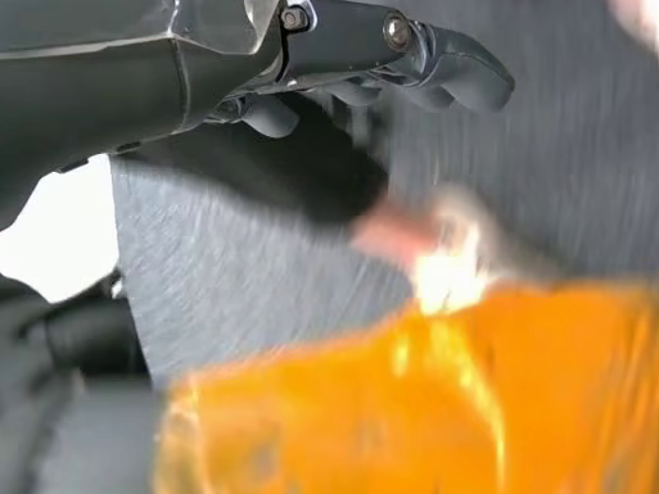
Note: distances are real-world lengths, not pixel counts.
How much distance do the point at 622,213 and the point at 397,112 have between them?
1.051 ft

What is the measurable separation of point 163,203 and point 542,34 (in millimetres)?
844

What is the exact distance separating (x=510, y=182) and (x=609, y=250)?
0.133 meters

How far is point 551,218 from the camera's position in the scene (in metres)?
0.582

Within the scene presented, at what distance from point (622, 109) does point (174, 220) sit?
872 millimetres

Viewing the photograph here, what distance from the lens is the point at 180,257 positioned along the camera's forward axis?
3.710ft

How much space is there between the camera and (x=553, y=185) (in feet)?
1.906

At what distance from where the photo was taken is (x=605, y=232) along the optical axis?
1.775ft

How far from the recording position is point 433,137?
2.267 ft

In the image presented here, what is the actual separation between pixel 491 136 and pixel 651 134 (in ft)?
0.571

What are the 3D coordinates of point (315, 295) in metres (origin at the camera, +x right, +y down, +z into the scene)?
(-0.020, 0.074, 0.848)

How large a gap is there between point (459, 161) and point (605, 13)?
22.0cm

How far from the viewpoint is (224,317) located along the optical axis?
1021 mm

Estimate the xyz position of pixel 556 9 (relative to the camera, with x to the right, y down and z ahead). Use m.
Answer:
(0.248, -0.259, 0.582)

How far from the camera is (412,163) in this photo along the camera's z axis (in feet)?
2.350

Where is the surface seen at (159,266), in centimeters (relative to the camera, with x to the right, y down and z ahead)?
(-35.6, 4.0, 118.9)

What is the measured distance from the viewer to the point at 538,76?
594 millimetres

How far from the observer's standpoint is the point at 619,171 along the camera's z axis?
0.532 metres
